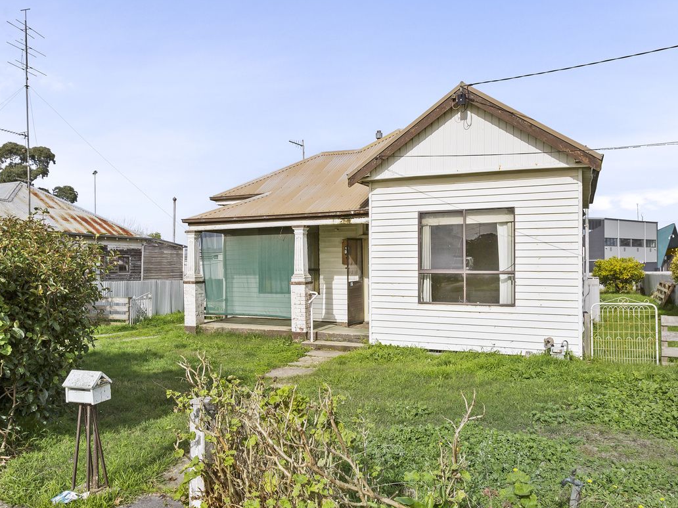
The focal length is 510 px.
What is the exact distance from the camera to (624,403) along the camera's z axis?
6.05 metres

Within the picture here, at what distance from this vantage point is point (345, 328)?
1162 cm

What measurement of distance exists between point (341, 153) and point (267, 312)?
5.62 metres

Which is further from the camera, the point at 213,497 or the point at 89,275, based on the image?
the point at 89,275

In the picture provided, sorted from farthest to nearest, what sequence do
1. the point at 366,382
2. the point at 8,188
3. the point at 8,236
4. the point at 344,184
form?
the point at 8,188 → the point at 344,184 → the point at 366,382 → the point at 8,236

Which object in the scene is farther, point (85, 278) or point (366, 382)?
point (366, 382)

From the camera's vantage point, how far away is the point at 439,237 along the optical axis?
9587mm

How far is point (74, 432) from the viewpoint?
5185mm

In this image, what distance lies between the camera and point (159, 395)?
22.1 feet

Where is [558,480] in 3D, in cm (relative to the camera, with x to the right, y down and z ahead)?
(165, 172, 391)

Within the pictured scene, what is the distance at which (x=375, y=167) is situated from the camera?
9901 mm

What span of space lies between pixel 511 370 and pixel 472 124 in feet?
14.1

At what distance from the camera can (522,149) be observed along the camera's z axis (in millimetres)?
8866

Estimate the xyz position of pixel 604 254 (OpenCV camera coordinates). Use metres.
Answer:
(19.93, 0.03, 39.24)

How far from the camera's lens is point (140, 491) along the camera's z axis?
3939mm

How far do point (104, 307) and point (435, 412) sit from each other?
13.2m

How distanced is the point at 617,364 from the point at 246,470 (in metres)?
7.48

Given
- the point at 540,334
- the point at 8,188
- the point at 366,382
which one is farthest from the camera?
the point at 8,188

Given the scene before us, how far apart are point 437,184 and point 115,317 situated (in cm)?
1140

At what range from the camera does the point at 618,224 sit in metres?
41.3

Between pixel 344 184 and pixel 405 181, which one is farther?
pixel 344 184

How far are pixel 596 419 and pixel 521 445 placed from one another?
4.95 ft

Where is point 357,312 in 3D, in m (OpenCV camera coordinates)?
(0.43, 1.43, 12.61)
